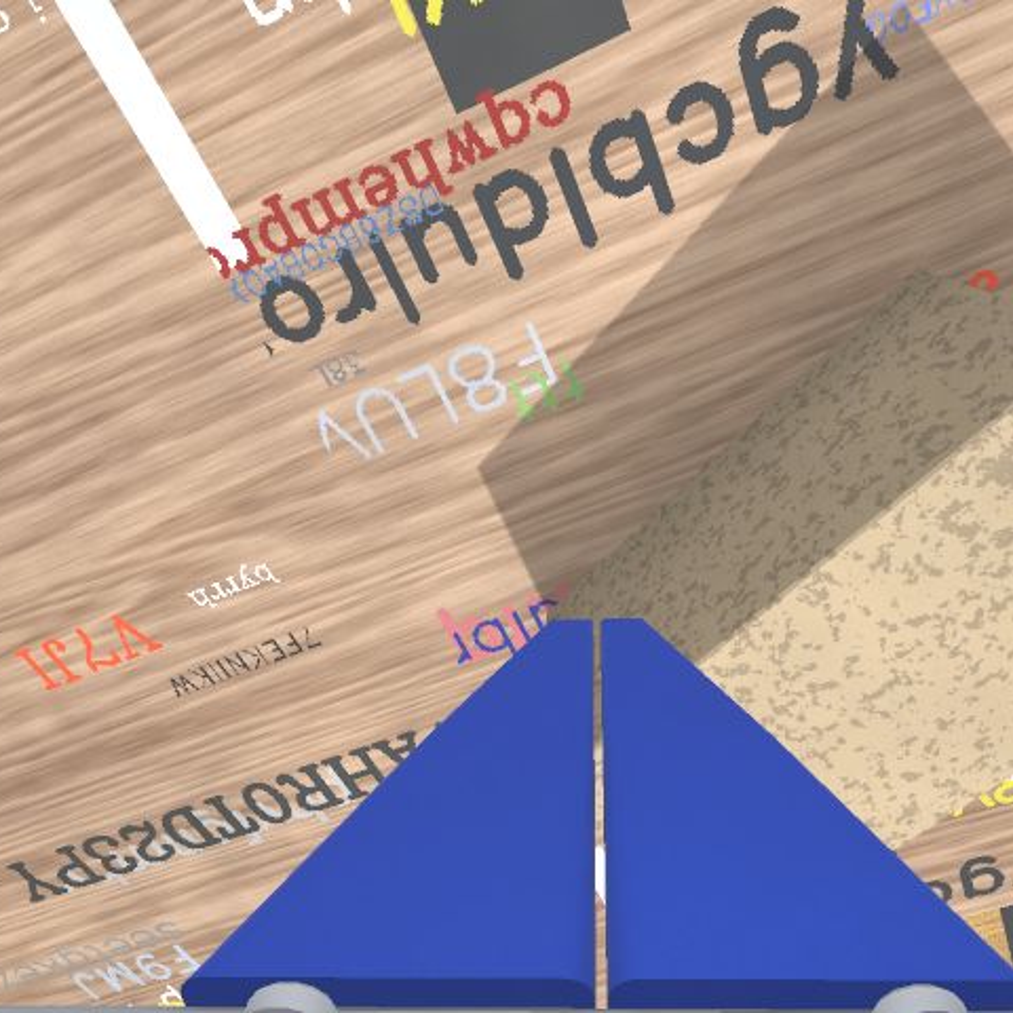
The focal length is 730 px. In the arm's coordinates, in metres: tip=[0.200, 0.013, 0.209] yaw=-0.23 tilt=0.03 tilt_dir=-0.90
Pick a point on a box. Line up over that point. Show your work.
Box: pixel (938, 556)
Spot straight below the gripper: (582, 361)
Gap right in the picture ≈ 0.078 m
Gap up in the picture ≈ -0.024 m
Picture right, in the arm's axes = (cos(yaw), sin(yaw)) = (cos(-0.23), sin(-0.23)) = (0.974, -0.228)
Picture up, in the arm's axes = (-sin(yaw), cos(yaw)) = (0.228, 0.974)
Move = gap right × picture right + gap up × picture up = 0.078 × (0.974, -0.228) + (-0.024) × (0.228, 0.974) = (0.070, -0.041) m
Goal = tip + move = (0.200, 0.013) + (0.070, -0.041) = (0.270, -0.028) m
Length of the move = √(0.070² + (-0.041)²) = 0.081 m
Lined up before moving (within 0.02 m)? 0.081 ≥ 0.02, so no
